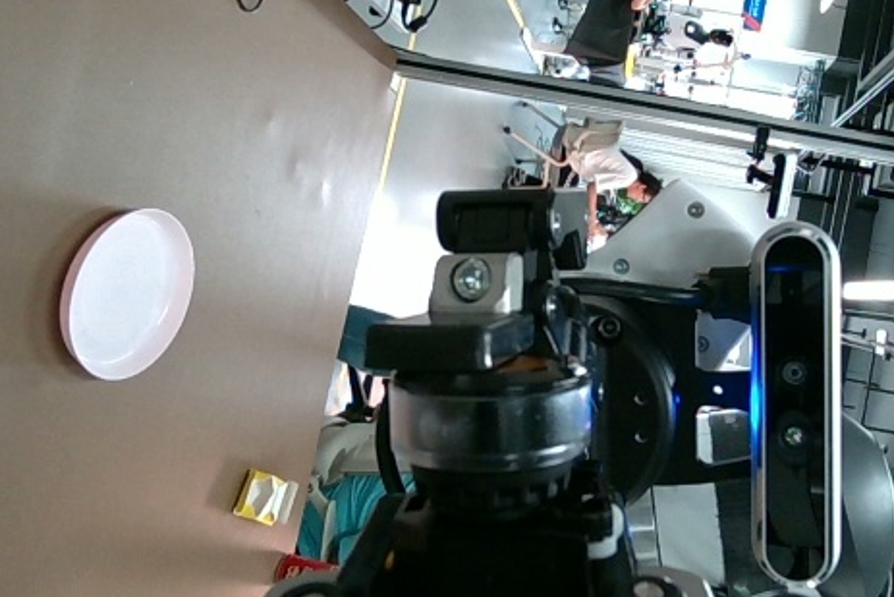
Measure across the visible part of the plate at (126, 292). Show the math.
Physical size ≈ 18.9 cm
Edge pixels: (88, 369), (166, 212)
Size in pixels = √((166 − 88)² + (369 − 212)²) = 175 px
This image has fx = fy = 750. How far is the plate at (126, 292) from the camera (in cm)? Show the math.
Distance = focal length × physical size ÷ size in pixels = 750 × 18.9 ÷ 175 = 81.0 cm
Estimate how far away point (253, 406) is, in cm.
118.1
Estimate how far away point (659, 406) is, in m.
0.287
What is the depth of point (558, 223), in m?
0.223
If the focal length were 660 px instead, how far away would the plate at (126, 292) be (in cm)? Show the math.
Distance = focal length × physical size ÷ size in pixels = 660 × 18.9 ÷ 175 = 71.3 cm
